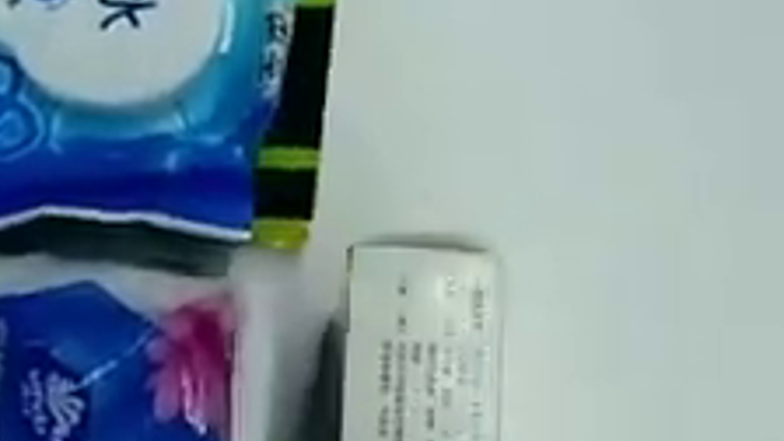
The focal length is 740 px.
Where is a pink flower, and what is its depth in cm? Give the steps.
Pixel: (190, 355)
Edge pixels: (192, 302), (192, 425)
Apparent span = 425 − 302 = 123 px
Real span ≈ 2.5 cm
Depth = focal length × real span / apparent span = 740 × 2.5 / 123 = 15.0 cm
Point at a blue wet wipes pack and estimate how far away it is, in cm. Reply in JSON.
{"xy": [92, 47], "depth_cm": 16.4}
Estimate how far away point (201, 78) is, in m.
0.166
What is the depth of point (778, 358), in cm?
20.1
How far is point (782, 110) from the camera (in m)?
0.225
